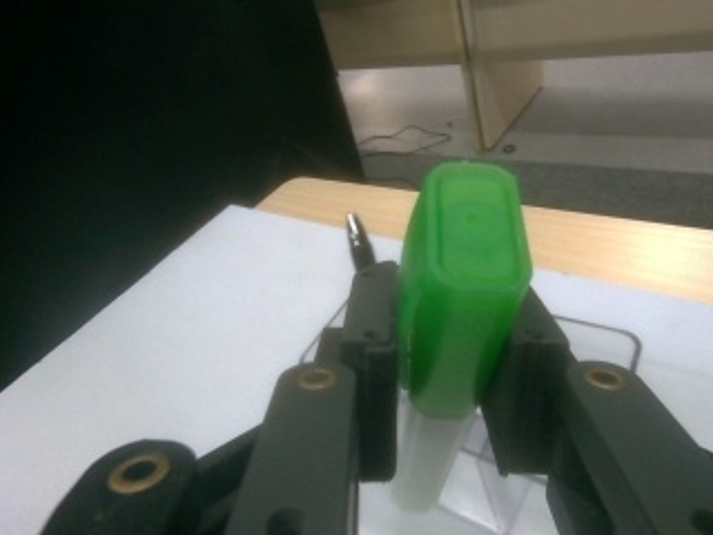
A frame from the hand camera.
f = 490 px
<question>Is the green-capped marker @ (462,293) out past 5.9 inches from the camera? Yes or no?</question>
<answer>No</answer>
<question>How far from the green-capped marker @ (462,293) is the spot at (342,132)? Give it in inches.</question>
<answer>Approximately 54.2 inches</answer>
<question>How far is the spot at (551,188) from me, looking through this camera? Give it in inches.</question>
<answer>Approximately 60.3 inches</answer>
